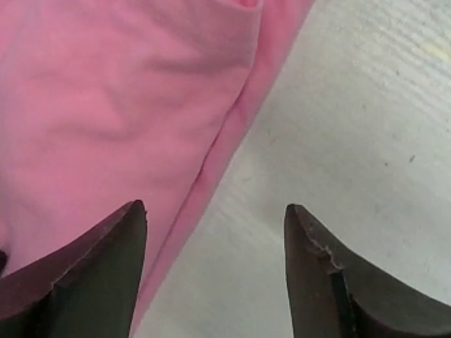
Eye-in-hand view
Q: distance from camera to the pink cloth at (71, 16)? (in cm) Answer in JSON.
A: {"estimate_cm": 21.6}
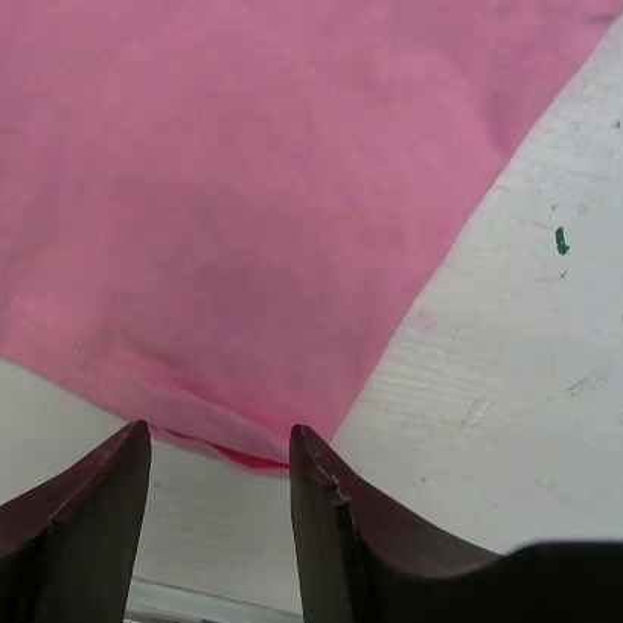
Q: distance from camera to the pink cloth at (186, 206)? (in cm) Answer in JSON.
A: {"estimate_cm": 18.2}
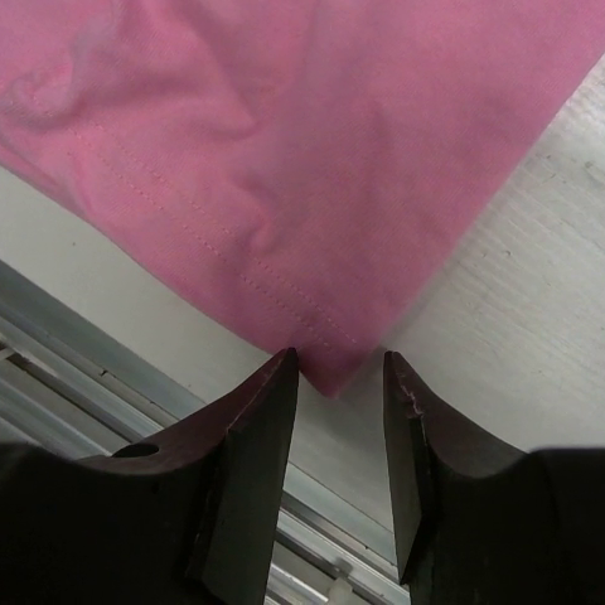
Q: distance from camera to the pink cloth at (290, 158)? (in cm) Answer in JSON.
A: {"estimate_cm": 13.0}
